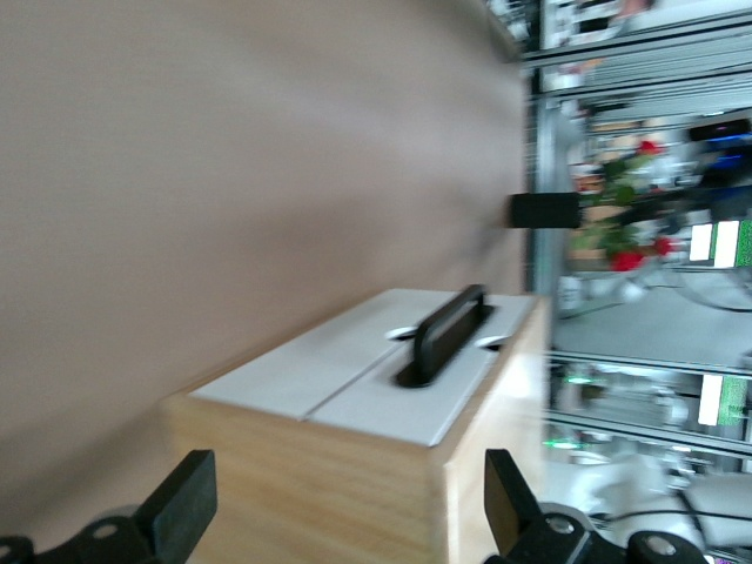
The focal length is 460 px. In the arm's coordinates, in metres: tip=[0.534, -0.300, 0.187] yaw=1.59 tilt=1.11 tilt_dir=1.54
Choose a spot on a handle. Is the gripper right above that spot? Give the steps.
Handle: pixel (440, 340)
Spot straight below the gripper: (46, 384)
Gap right in the picture ≈ 0.192 m
Gap up in the picture ≈ -0.005 m, ignoring height (the point only appears above the landing spot because of the viewpoint)
Picture right, in the arm's axes = (cos(yaw), sin(yaw)) = (cos(1.59), sin(1.59)) = (-0.019, 1.000)
Picture up, in the arm's axes = (-sin(yaw), cos(yaw)) = (-1.000, -0.019)
Move = gap right × picture right + gap up × picture up = 0.192 × (-0.019, 1.000) + (-0.005) × (-1.000, -0.019) = (0.001, 0.192) m
Goal = tip + move = (0.534, -0.300) + (0.001, 0.192) = (0.535, -0.108) m
Distance to move = √(0.001² + 0.192²) = 0.192 m
Lined up (within 0.02 m)? 0.192 ≥ 0.02, so no
